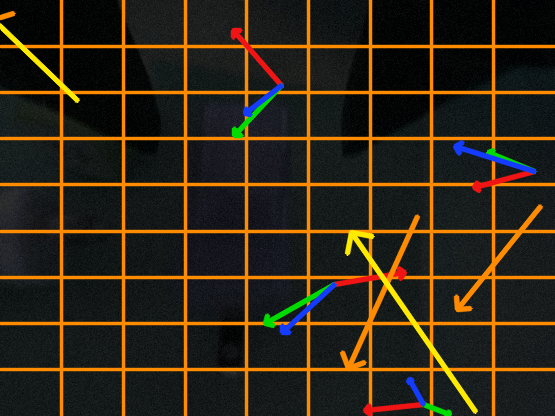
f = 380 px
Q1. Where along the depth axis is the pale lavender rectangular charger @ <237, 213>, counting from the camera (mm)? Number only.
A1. 101

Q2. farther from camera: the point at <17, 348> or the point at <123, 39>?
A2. point at <17, 348>

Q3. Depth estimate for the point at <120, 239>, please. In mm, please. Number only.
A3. 146

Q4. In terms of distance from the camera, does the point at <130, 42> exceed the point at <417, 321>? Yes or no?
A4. no

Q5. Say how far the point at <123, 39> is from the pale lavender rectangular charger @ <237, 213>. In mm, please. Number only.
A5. 50

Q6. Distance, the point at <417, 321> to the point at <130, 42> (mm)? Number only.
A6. 124

